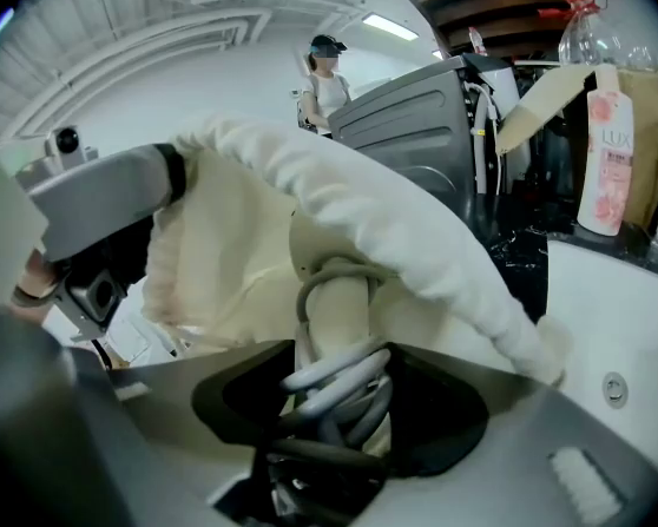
Q: Which lies at a shorter distance from the camera: the spot at (449, 166) or the spot at (295, 119)?
a: the spot at (295, 119)
b: the spot at (449, 166)
A: b
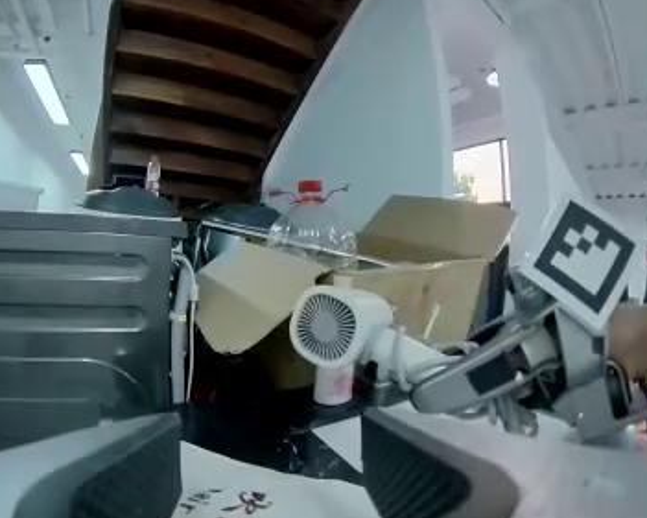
Q: Which lies at a shorter distance from the camera: the spot at (177, 194) or the spot at (362, 341)?
a: the spot at (177, 194)
b: the spot at (362, 341)
A: b
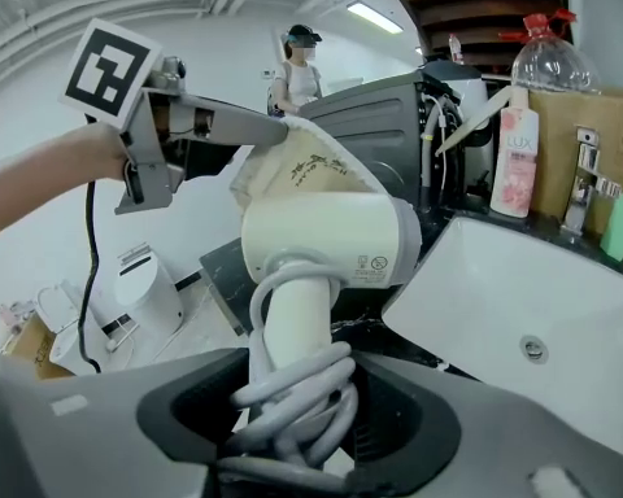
Q: Which lies at a shorter distance from the camera: the cream hair dryer at (327, 244) or the spot at (194, 322)?
a: the cream hair dryer at (327, 244)
b: the spot at (194, 322)
A: a
